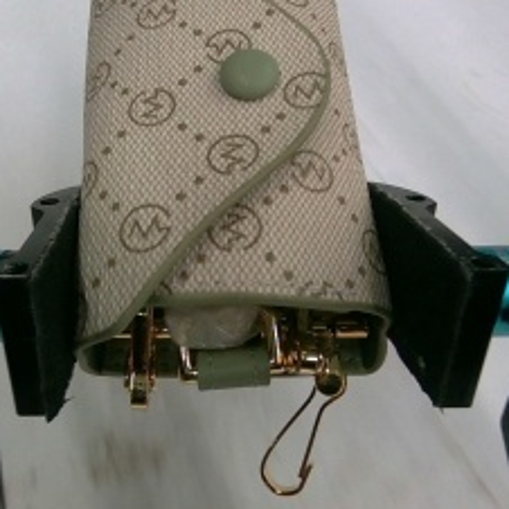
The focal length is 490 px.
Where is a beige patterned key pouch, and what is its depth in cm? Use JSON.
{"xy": [226, 226], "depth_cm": 8.5}
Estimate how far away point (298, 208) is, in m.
0.087
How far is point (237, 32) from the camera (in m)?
0.097
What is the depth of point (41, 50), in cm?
20.0
